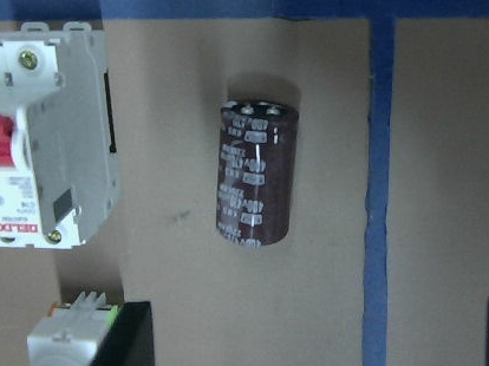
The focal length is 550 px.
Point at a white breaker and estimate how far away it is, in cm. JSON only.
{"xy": [18, 155], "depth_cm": 16.3}
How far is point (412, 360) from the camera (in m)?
0.250
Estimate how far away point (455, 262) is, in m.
0.235
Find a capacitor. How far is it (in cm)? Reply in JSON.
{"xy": [258, 131], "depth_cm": 19.6}
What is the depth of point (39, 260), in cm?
25.3
